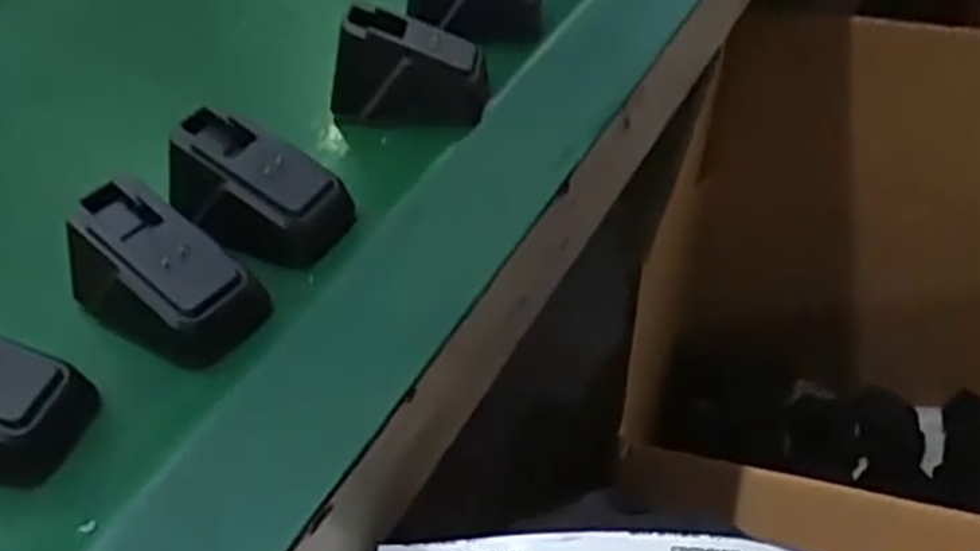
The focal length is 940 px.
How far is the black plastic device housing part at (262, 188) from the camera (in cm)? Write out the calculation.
Edges: (170, 136), (349, 230)
True span ≈ 7.9 cm
Span in the image = √((349 - 170)² + (230 - 136)²) = 202 px
Distance = focal length · true span / span in the image = 940 · 7.9 / 202 = 36.8 cm
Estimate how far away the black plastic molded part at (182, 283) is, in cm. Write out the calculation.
Edges: (79, 202), (247, 338)
True span ≈ 7.7 cm
Span in the image = √((247 - 79)² + (338 - 202)²) = 216 px
Distance = focal length · true span / span in the image = 940 · 7.7 / 216 = 33.5 cm
